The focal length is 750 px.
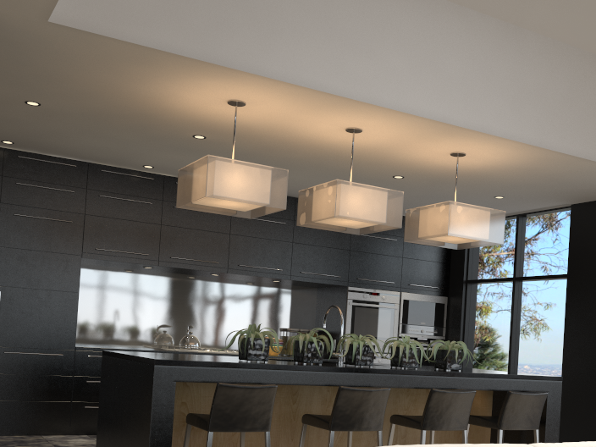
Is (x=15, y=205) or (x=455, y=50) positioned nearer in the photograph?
(x=455, y=50)

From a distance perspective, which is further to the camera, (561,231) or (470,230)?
(561,231)

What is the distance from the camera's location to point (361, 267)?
27.4ft

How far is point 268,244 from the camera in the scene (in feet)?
25.7

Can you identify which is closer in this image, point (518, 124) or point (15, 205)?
point (518, 124)

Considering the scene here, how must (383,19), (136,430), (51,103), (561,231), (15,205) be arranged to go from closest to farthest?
(136,430), (383,19), (51,103), (15,205), (561,231)

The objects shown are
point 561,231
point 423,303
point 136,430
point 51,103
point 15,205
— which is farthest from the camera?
point 423,303

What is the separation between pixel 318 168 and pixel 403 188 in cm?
102

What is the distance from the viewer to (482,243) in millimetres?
5865

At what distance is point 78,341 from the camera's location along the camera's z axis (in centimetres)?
751

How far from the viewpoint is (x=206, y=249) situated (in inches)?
296

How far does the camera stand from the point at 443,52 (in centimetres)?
517

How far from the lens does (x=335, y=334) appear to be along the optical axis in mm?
8334

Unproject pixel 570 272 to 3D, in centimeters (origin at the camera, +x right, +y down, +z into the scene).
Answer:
(269, 48, 730)

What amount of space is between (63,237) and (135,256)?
2.22 ft

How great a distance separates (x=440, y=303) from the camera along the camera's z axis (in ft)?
29.0

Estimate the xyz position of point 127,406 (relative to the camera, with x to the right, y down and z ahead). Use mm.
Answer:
(-1013, 1082, 4368)

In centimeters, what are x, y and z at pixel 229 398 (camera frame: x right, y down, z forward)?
(-38, 96, 407)

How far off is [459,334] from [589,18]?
4.17m

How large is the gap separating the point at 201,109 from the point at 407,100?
1387mm

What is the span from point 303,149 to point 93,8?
7.65 ft

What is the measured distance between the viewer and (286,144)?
19.6 ft

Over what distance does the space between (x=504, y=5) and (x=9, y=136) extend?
400cm
